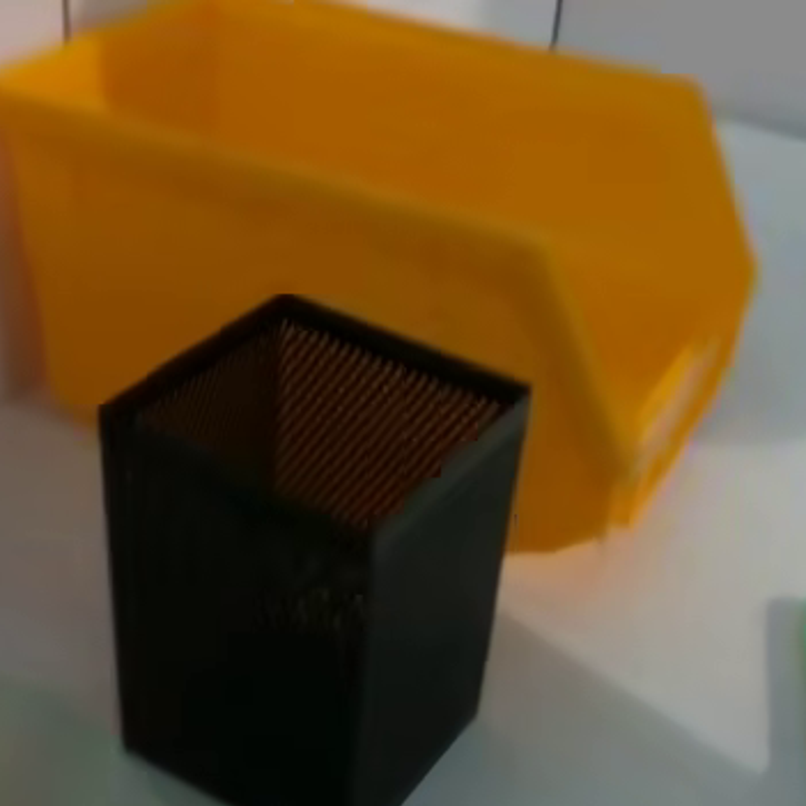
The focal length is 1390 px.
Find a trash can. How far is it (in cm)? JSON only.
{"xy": [391, 230], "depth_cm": 38.0}
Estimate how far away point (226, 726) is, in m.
0.339
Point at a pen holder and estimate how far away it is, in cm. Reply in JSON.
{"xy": [306, 577], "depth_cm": 29.5}
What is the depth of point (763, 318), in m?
0.599
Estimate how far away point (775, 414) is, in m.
0.536
